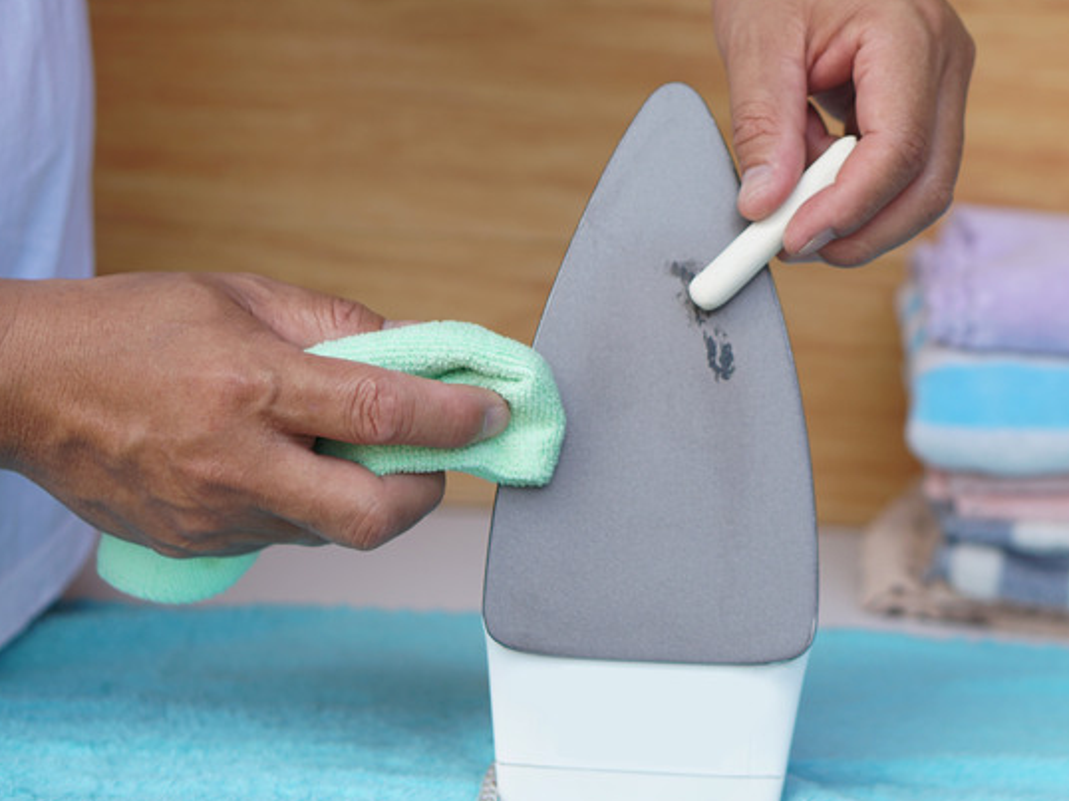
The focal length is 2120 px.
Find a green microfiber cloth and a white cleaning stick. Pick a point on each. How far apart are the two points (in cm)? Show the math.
Green microfiber cloth: pixel (414, 358), depth ≈ 74.7 cm
White cleaning stick: pixel (763, 235), depth ≈ 77.8 cm
Difference across the image ≈ 13.2 cm
Depth difference = 77.8 - 74.7 = 3.1 cm
Total distance = √(difference across the image² + depth difference²) = √(13.2² + 3.1²) = 13.6 cm
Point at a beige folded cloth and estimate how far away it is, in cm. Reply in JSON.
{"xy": [934, 599], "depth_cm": 108.4}
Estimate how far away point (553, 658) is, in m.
0.773
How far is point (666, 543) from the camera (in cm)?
76.9
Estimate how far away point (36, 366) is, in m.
0.743
